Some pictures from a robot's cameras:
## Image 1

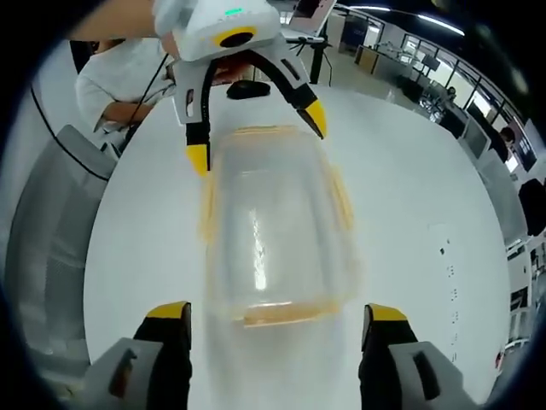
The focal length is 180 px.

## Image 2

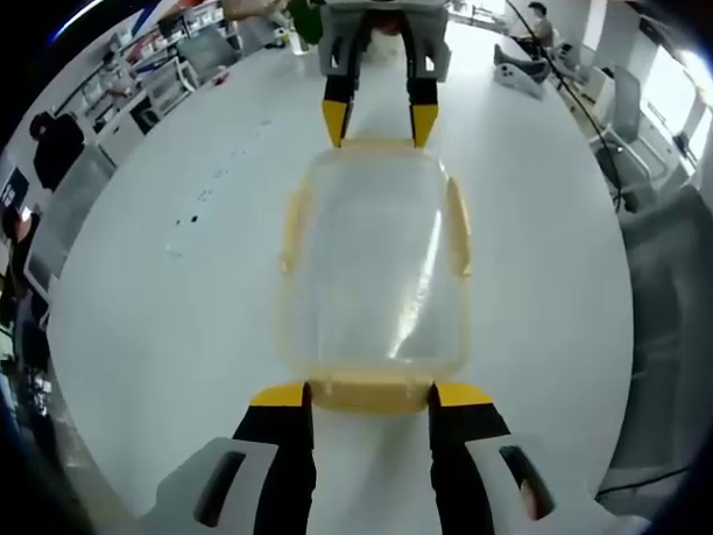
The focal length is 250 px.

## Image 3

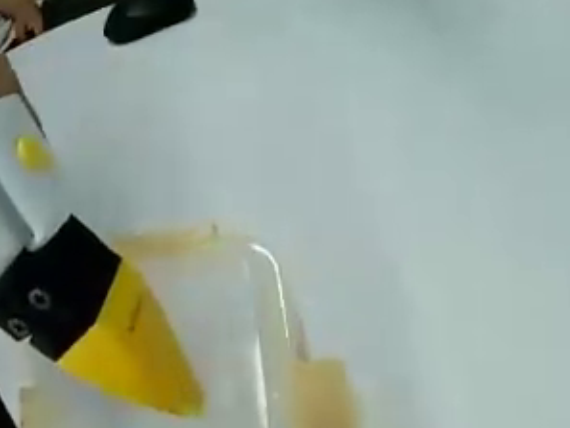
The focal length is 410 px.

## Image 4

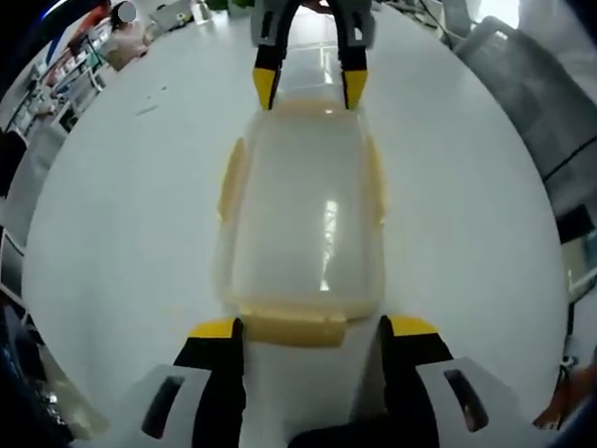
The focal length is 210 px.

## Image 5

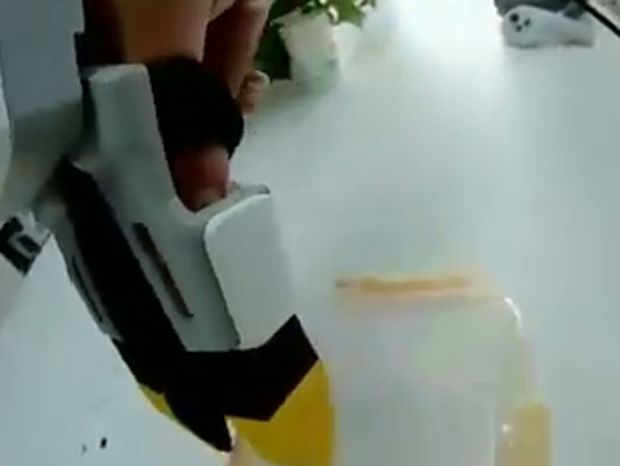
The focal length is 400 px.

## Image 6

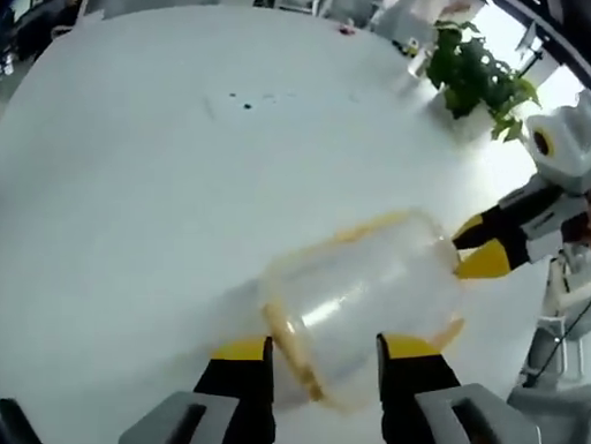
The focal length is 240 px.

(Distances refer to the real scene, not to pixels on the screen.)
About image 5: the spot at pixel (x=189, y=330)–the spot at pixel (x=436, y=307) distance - 18.4cm
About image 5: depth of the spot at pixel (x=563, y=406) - 16.0cm
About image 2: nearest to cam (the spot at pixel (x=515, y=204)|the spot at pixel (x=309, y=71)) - the spot at pixel (x=515, y=204)
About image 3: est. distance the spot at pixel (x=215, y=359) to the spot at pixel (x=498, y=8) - 44.1cm
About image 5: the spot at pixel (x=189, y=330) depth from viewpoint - 9.0cm
